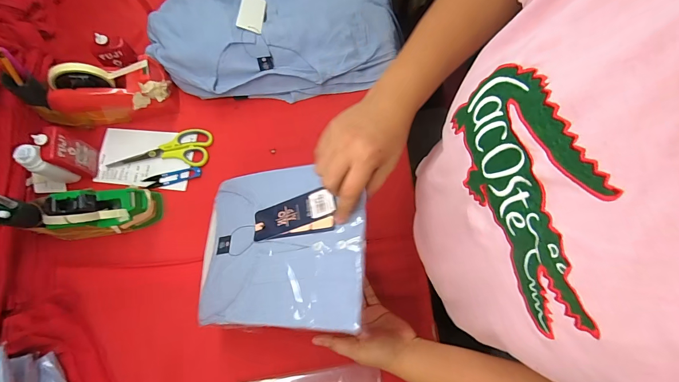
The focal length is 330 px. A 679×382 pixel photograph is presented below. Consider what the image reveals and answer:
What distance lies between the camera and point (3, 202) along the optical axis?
45.8cm

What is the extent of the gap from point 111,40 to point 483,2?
22.39 inches

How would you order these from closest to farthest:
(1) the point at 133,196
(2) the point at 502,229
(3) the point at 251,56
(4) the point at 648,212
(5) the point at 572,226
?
(4) the point at 648,212, (5) the point at 572,226, (2) the point at 502,229, (1) the point at 133,196, (3) the point at 251,56

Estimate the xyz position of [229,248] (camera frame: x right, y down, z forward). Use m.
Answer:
(-0.154, 0.081, 0.467)

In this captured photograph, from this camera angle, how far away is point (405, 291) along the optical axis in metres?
0.57

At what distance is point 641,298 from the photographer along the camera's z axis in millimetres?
186

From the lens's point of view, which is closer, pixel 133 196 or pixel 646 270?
pixel 646 270

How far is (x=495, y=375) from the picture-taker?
15.01 inches

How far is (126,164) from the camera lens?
24.01 inches

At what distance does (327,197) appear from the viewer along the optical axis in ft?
1.39

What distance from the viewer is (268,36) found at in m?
0.62

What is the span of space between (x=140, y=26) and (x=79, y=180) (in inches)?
13.51

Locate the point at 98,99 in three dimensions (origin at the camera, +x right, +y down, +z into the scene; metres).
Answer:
(-0.406, -0.154, 0.562)

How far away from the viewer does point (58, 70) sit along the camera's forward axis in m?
0.52

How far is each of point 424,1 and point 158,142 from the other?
0.91 metres

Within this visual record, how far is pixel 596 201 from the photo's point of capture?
20.1 cm

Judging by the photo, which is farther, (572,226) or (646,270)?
(572,226)

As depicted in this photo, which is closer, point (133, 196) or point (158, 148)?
point (133, 196)

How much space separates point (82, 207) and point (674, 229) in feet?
2.15

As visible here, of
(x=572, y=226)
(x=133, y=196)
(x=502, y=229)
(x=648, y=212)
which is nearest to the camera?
(x=648, y=212)

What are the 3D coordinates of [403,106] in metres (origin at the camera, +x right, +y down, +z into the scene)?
(0.073, -0.097, 0.383)

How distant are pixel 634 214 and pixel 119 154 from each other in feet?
2.36

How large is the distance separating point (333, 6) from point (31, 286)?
728mm
